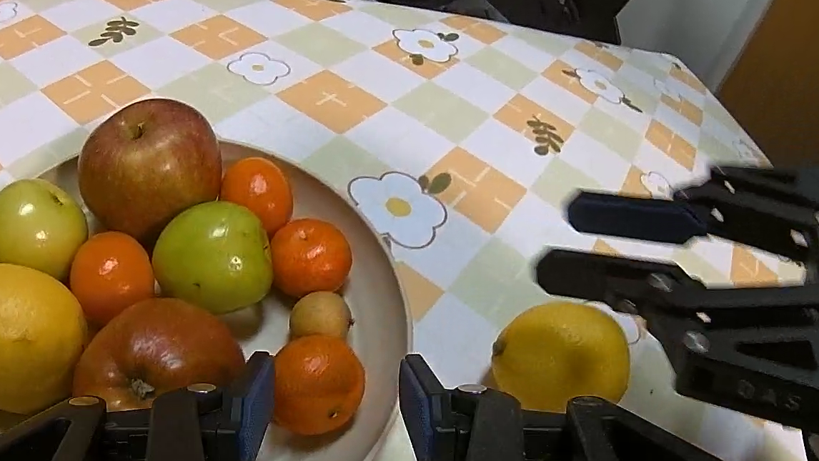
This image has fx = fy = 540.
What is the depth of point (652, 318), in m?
0.143
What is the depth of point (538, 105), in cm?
40.2
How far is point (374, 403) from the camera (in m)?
0.199
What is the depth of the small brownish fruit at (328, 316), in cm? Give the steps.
Real size ≈ 2.4 cm
Edges: (290, 315), (351, 317)
Size in the image = √((351 - 290)² + (317 - 315)²) = 61 px
Distance from the camera = focal length × real size / size in the image = 540 × 2.4 / 61 = 21.2 cm
